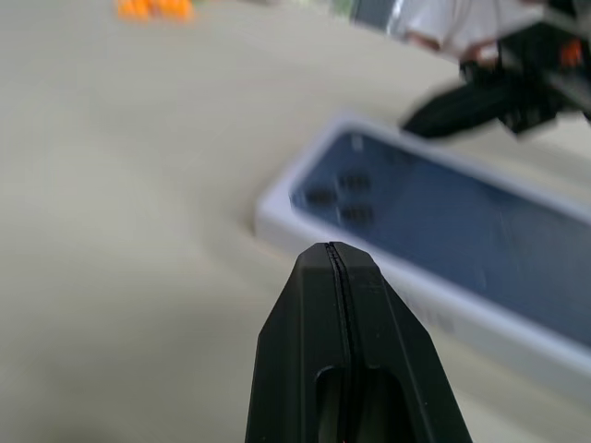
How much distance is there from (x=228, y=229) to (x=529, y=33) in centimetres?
20.6

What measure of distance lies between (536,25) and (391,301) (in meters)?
0.229

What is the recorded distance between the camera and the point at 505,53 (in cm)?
21.2

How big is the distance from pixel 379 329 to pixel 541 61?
21.5 centimetres

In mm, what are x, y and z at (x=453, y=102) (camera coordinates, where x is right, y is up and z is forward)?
(96, 76, 221)

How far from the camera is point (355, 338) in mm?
61

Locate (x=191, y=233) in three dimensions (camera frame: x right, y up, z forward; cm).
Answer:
(-4.9, -0.3, 17.0)

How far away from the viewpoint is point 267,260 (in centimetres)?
16.4

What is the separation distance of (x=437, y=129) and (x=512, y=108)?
4.7 cm

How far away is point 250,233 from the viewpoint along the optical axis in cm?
17.6

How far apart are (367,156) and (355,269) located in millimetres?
129

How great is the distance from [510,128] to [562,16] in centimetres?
6.5

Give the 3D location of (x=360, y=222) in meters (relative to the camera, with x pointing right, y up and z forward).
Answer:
(0.027, 0.002, 0.158)

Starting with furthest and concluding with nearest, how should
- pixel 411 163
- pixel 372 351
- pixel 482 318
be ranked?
pixel 411 163, pixel 482 318, pixel 372 351

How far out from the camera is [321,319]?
6.4cm

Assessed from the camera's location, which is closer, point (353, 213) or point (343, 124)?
point (353, 213)

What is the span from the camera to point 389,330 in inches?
2.49

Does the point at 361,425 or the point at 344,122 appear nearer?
the point at 361,425

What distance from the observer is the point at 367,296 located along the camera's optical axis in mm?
69

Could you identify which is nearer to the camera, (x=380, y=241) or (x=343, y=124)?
(x=380, y=241)

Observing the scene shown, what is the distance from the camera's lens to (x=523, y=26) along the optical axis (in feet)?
0.705

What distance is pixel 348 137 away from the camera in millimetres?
203

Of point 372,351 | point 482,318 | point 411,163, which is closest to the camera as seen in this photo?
point 372,351
